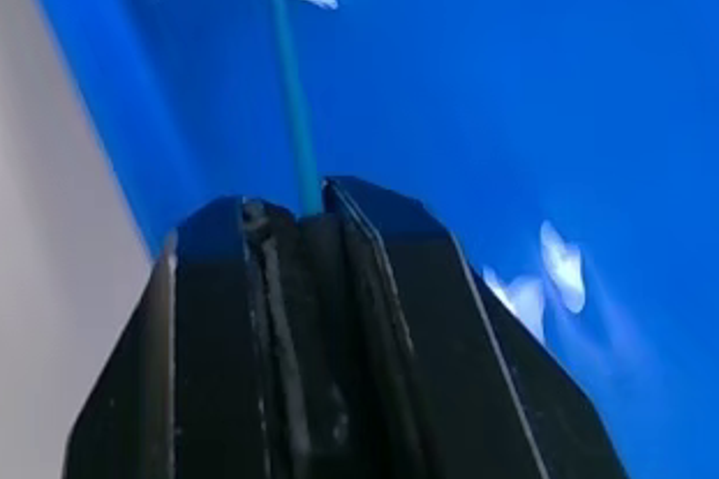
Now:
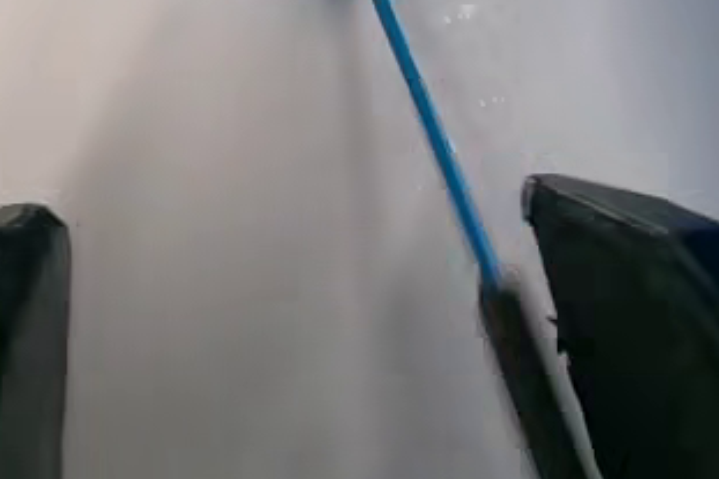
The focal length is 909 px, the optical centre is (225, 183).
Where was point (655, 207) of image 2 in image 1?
on the gripper
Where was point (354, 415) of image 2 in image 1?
out of view
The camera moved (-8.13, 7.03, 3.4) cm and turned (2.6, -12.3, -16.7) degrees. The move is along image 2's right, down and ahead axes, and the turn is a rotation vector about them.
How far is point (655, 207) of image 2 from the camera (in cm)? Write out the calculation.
In image 1: it moves with the camera, so can't triangulate
Depth by eye ~ 8.8 cm
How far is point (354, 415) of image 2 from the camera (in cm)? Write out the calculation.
In image 1: out of view, so can't triangulate
Depth by eye ~ 12.3 cm
